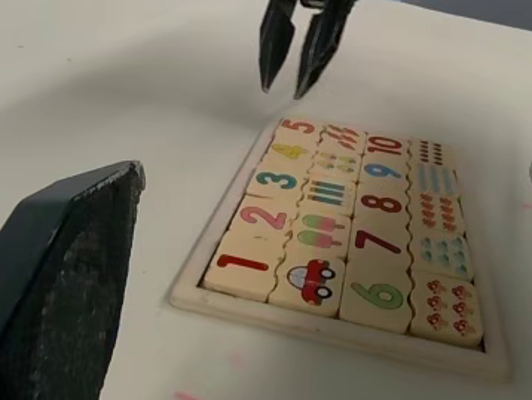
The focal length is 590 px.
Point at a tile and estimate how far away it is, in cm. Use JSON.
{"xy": [376, 289], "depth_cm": 25.6}
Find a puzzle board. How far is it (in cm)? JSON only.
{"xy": [339, 243], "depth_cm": 28.4}
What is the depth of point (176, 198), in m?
0.308
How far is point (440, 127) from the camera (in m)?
0.439
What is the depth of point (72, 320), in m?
0.070
